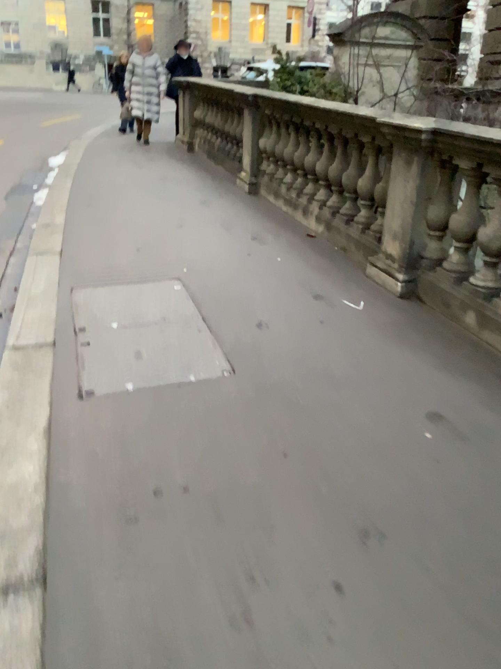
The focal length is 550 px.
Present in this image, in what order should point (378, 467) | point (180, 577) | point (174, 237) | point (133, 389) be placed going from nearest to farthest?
1. point (180, 577)
2. point (378, 467)
3. point (133, 389)
4. point (174, 237)

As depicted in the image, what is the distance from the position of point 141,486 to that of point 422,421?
1.21 meters

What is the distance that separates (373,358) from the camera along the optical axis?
2842 millimetres

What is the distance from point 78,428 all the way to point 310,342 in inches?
51.5

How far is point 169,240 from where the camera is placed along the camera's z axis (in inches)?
179

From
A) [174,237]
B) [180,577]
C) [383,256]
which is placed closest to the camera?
[180,577]

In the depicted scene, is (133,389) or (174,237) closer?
(133,389)

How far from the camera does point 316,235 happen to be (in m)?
4.75

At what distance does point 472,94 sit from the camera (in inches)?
145

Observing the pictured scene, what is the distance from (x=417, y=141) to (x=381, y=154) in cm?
61

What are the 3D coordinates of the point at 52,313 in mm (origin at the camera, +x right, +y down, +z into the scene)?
(-1178, -81, 3291)

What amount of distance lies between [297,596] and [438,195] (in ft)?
8.35

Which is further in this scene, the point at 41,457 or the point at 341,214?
the point at 341,214

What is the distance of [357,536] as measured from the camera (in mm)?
1774

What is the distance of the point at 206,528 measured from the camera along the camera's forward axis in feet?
5.87

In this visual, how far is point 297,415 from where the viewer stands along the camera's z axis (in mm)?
2373

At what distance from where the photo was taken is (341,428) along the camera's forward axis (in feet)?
7.52

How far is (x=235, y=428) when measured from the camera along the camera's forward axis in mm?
2279

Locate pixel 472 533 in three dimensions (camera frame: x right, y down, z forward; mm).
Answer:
(727, 671, 1799)

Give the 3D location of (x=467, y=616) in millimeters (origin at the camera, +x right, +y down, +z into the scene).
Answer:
(601, 799, 1523)

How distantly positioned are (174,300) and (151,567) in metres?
2.05

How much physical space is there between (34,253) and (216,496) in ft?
10.3

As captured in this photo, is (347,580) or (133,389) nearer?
(347,580)
